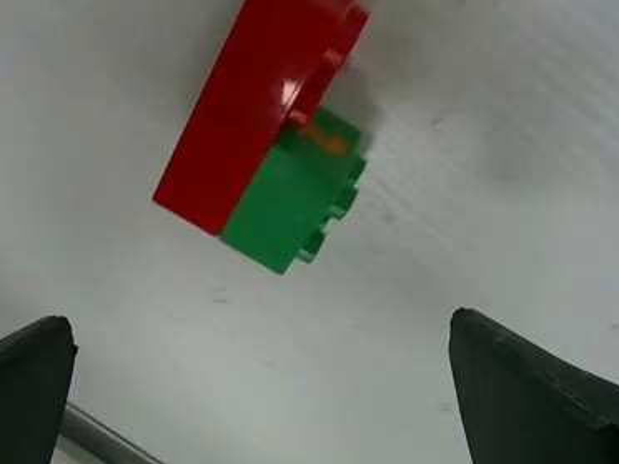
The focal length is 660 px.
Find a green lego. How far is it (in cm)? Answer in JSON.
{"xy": [303, 187], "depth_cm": 15.4}
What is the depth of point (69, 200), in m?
0.21
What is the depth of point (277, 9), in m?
0.13
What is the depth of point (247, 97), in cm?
14.3
